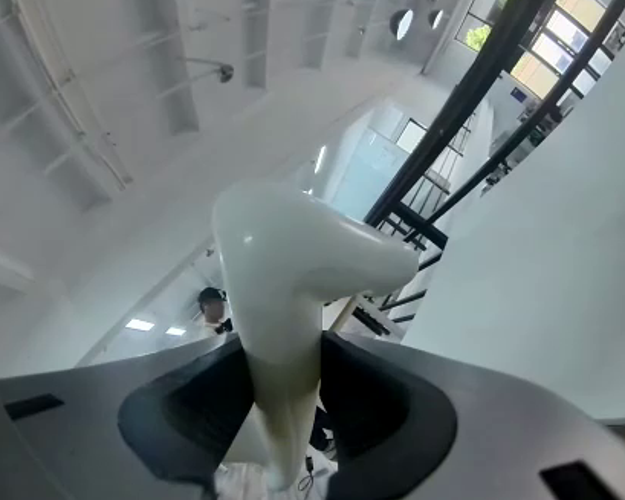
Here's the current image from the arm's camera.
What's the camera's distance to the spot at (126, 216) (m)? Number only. 2.29
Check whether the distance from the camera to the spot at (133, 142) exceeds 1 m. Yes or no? yes
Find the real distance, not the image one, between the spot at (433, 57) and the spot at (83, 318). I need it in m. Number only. 9.04
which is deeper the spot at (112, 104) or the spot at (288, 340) spot at (112, 104)
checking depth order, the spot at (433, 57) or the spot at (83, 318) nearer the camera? spot at (83, 318)
